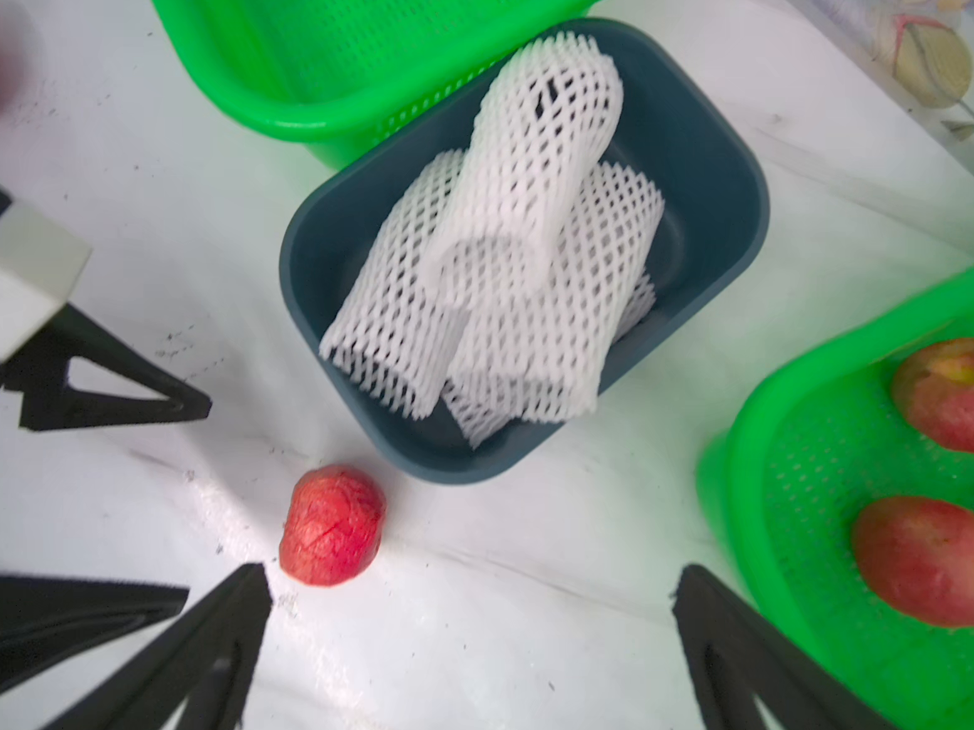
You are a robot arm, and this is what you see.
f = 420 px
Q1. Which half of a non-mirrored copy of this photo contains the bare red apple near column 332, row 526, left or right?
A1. Left.

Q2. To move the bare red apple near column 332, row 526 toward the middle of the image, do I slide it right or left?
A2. Right.

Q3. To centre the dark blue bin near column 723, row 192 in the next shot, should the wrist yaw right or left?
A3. Right.

